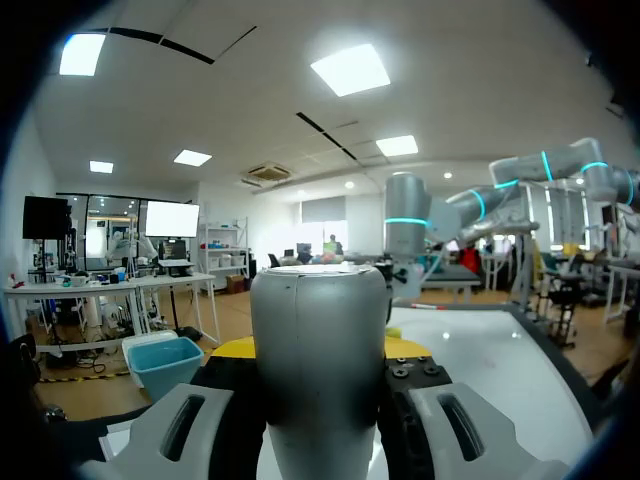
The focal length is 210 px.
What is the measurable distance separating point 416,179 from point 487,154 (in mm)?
3864

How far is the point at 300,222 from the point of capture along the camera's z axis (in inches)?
227.70

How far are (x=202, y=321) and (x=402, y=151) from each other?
13.314ft

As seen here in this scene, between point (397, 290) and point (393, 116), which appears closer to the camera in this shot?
point (397, 290)

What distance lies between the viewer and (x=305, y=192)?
5.257 m

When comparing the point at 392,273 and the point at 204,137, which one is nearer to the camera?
the point at 392,273

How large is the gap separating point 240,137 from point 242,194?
8.310 feet

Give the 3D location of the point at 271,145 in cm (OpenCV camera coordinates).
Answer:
(-85.3, -162.8, 303.8)

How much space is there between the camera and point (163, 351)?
1068 millimetres

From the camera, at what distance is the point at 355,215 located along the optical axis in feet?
16.633

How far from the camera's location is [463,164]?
10.388 feet

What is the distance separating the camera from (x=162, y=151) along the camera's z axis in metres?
2.474

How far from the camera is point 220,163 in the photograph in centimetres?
342.8

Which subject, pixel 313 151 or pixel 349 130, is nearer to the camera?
pixel 349 130

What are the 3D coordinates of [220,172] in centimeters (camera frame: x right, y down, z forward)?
(-217.9, -156.4, 385.2)

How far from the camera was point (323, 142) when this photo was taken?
3.040 meters

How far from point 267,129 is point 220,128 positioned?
2.200ft

